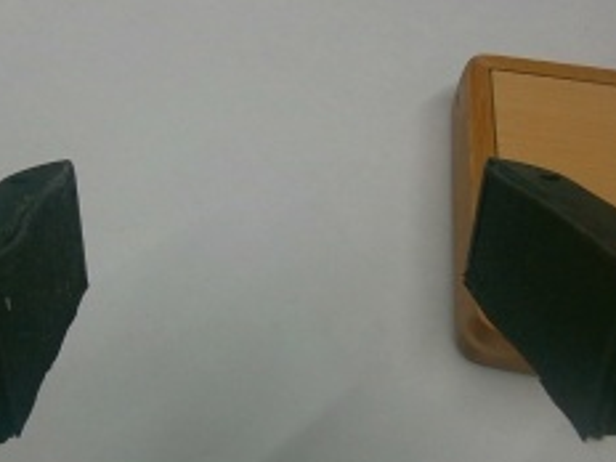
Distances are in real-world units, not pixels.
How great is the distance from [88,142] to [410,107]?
5.12 inches

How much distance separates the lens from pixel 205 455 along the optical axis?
150mm

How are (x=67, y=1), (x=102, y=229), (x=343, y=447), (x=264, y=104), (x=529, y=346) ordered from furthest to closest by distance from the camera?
1. (x=67, y=1)
2. (x=264, y=104)
3. (x=102, y=229)
4. (x=343, y=447)
5. (x=529, y=346)

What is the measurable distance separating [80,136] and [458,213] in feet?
0.470

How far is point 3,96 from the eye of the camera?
22.7cm

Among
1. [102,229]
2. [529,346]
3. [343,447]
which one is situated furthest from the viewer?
[102,229]

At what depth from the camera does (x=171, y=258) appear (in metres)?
0.186

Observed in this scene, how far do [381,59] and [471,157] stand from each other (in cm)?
8.4

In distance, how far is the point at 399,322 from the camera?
0.180m

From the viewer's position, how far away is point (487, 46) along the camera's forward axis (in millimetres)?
273

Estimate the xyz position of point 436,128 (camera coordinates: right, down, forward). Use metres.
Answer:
(0.050, -0.041, 0.236)

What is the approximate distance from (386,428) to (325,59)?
6.43 inches

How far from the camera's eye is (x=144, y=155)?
214 millimetres

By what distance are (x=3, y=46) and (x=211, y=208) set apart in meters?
0.138

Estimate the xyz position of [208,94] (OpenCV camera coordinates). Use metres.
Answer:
(-0.042, -0.057, 0.238)

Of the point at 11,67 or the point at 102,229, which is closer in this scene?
the point at 102,229

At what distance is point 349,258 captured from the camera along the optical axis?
193 mm

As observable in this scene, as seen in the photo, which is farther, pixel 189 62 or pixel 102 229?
pixel 189 62

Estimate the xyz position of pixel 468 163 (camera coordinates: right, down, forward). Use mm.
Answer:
(53, -23, 200)

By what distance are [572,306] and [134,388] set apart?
0.382 feet

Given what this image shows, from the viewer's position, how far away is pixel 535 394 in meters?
0.171

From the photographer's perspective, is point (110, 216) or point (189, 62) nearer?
point (110, 216)

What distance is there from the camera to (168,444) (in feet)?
0.493
